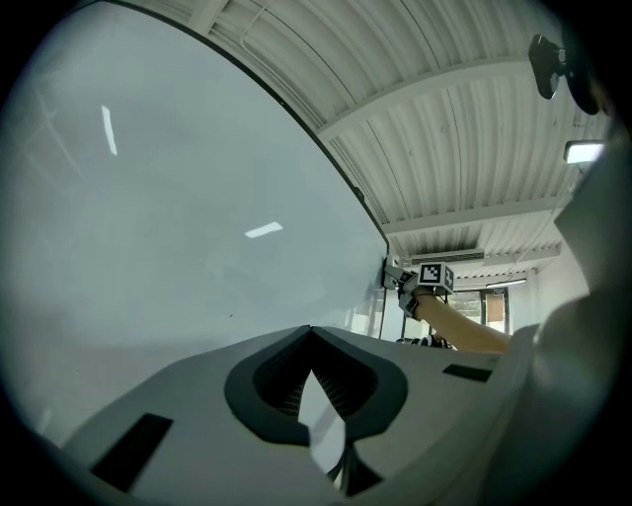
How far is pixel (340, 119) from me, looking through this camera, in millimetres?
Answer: 994
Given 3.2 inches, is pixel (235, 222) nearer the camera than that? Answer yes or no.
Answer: no
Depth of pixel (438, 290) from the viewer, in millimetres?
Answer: 297
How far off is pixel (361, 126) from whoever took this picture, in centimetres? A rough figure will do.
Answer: 113
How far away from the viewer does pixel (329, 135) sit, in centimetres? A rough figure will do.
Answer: 113
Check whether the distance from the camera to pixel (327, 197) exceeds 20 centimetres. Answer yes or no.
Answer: yes
